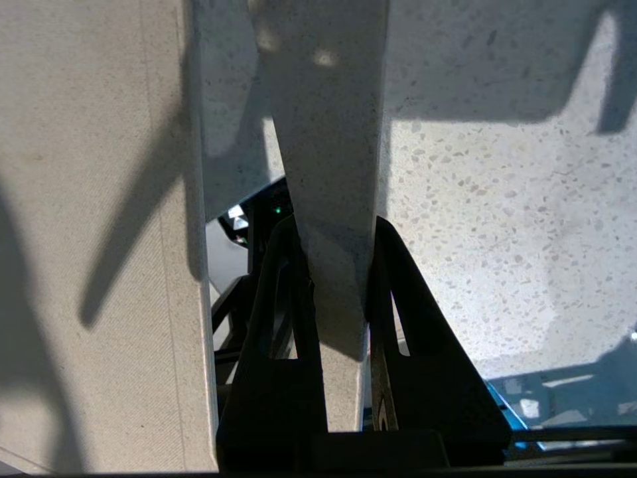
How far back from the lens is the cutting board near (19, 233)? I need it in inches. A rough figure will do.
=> 7
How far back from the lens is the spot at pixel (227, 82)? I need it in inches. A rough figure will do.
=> 6
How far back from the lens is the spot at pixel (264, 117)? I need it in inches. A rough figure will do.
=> 7
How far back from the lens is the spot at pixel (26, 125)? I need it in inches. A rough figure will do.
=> 6
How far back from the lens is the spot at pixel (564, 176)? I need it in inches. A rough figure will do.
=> 7
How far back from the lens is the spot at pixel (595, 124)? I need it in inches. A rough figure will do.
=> 7
